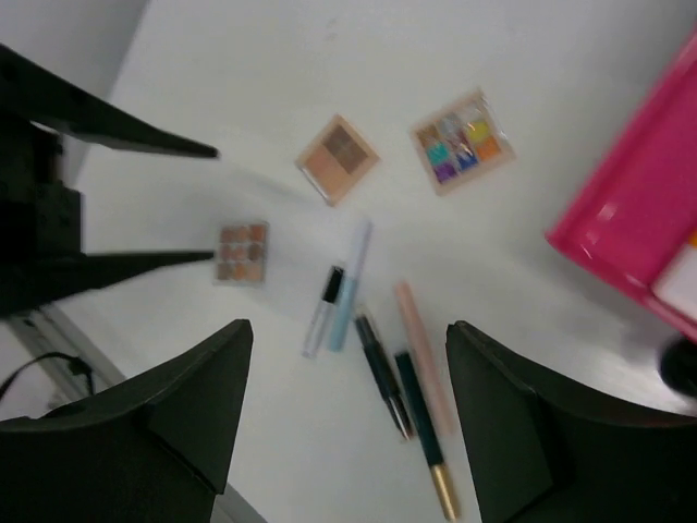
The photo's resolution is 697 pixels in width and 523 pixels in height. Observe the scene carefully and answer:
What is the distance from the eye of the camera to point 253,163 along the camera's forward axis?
0.48 m

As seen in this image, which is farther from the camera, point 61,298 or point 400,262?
point 400,262

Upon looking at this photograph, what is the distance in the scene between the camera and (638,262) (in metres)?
0.21

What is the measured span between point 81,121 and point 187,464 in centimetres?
18.1

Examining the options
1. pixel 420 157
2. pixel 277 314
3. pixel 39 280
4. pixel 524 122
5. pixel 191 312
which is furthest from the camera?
pixel 191 312

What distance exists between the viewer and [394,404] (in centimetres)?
35.4

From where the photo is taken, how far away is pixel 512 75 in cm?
35.7

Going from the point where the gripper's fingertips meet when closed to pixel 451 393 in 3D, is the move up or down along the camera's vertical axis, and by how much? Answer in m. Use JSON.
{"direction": "down", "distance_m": 0.081}

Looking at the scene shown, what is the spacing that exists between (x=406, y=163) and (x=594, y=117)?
0.15 m

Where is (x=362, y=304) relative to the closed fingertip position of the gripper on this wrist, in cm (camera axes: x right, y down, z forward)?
(0.8, 1.3, 24.4)

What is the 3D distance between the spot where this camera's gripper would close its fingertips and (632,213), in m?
0.16

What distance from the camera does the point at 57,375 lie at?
59.0cm

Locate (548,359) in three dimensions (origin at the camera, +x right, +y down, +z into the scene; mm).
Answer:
(142, 68, 316)

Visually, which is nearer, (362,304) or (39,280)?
(39,280)

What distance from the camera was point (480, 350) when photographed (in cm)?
11.2

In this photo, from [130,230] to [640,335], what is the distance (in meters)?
0.58

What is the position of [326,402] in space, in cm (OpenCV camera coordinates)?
(-2.8, 12.6, 39.7)

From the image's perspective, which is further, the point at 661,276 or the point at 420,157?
the point at 420,157

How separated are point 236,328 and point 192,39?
564 mm

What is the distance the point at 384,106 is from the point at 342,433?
1.008ft

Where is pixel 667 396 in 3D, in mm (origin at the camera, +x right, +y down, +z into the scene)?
(206, 86, 280)

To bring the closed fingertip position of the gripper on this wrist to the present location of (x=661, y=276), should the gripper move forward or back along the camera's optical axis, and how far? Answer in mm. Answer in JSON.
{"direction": "forward", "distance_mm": 53}

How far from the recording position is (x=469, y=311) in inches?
13.67

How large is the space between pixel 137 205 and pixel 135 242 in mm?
51

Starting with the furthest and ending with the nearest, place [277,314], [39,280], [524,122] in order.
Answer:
1. [277,314]
2. [524,122]
3. [39,280]

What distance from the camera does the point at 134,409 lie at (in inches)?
2.91

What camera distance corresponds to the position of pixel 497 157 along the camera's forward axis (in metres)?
0.35
